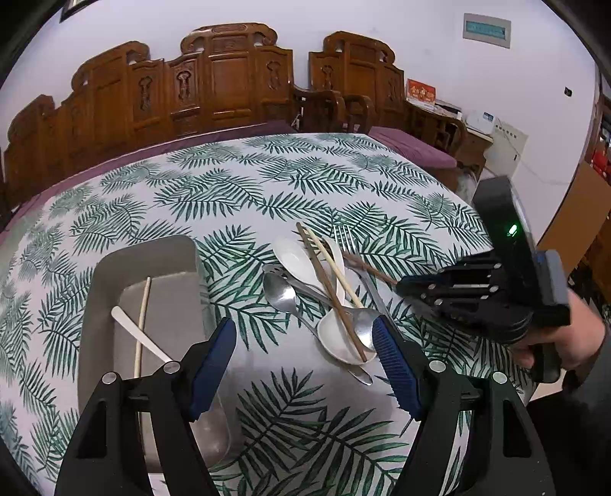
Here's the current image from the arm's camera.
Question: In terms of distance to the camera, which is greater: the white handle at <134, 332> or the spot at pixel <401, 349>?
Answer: The white handle at <134, 332>

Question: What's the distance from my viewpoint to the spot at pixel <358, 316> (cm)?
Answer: ~20.3 cm

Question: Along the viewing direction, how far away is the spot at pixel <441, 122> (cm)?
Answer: ~105.4 cm

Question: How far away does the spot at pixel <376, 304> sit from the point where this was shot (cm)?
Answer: ~23.9 cm

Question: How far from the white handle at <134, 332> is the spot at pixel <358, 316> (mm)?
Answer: ~215 mm

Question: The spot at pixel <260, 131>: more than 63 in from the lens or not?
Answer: Nope

